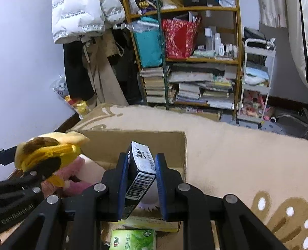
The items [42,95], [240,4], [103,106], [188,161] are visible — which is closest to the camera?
[188,161]

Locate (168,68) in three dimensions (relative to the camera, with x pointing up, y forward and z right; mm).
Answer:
(372, 982, 100)

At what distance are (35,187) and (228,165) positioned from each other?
1.144 ft

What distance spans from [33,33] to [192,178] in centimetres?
130.4

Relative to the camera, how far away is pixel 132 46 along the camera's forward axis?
42.20 inches

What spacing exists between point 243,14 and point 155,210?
122.8 centimetres

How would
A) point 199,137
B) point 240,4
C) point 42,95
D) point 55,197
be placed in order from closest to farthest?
point 55,197, point 199,137, point 240,4, point 42,95

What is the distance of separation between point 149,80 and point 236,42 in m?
0.665

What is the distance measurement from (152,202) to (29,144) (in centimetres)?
20.5

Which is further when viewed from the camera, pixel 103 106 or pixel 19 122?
pixel 19 122

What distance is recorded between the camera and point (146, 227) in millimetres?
213

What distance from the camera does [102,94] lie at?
1134mm

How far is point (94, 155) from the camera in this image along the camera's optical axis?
346 mm

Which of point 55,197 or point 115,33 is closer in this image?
point 55,197

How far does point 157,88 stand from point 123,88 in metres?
0.282

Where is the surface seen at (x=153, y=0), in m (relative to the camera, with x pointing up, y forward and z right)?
(0.767, 0.745, 0.013)

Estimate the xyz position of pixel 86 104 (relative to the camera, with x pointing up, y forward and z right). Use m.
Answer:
(0.155, 1.108, -0.508)

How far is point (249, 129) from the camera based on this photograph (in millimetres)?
393

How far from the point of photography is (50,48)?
907mm

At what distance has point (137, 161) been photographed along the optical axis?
0.109 meters

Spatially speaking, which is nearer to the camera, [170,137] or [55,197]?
[55,197]

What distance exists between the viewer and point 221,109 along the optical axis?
105.0 cm

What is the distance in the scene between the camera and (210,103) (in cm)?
103.2
